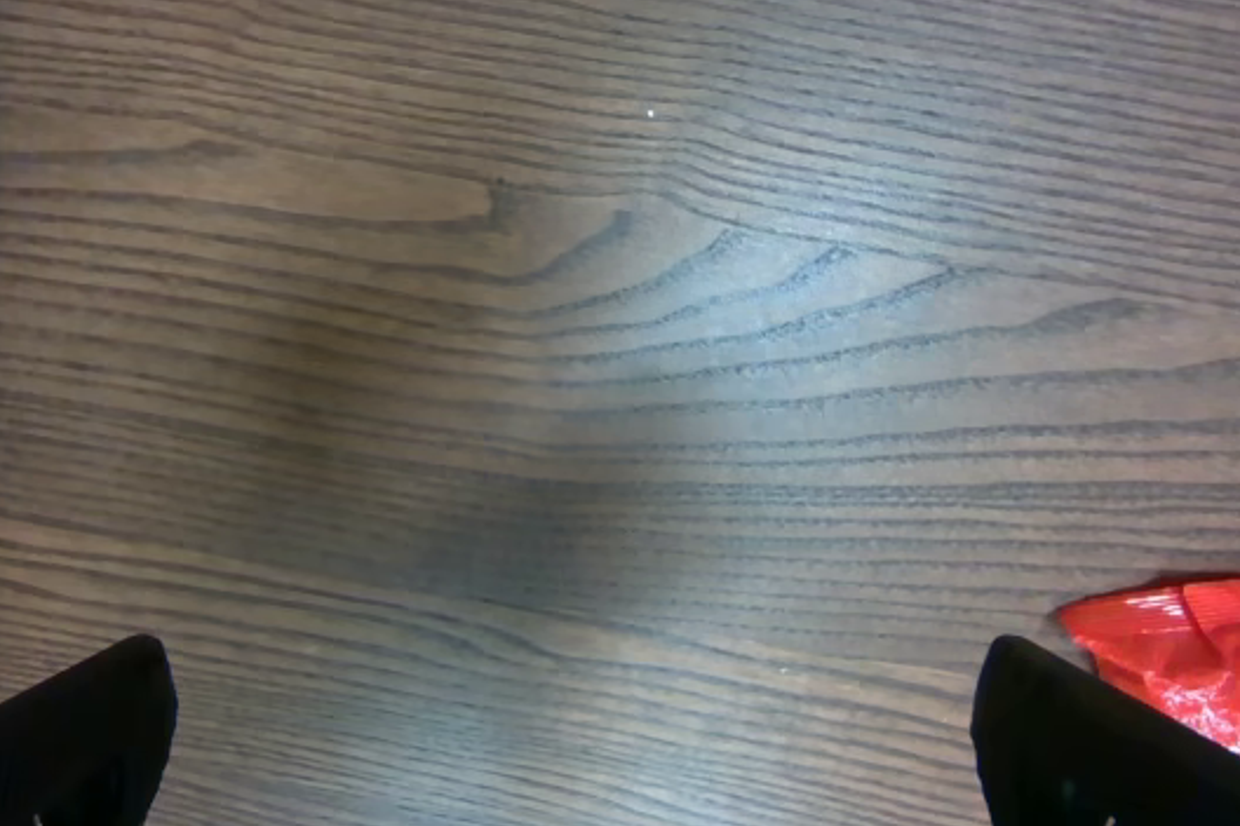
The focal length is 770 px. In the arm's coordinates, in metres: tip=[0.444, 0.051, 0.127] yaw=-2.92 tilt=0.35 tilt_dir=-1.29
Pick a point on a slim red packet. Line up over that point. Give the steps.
Slim red packet: pixel (1198, 646)
Where the gripper would land: (570, 475)
Error right in the image: about 0.193 m
Error up in the image: about -0.051 m
Image right, in the arm's axes = (cos(yaw), sin(yaw)) = (cos(-2.92), sin(-2.92)) = (-0.976, -0.220)
Image up, in the arm's axes = (-sin(yaw), cos(yaw)) = (0.220, -0.976)
Move = error right * image right + error up * image up = 0.193 * (-0.976, -0.220) + (-0.051) * (0.220, -0.976) = (-0.200, 0.007) m
Goal = tip + move = (0.444, 0.051) + (-0.200, 0.007) = (0.244, 0.058) m
Distance to move = sqrt((-0.200)^2 + 0.007^2) = 0.200 m
Lined up already (within 0.02 m)? 0.200 >= 0.02, so no
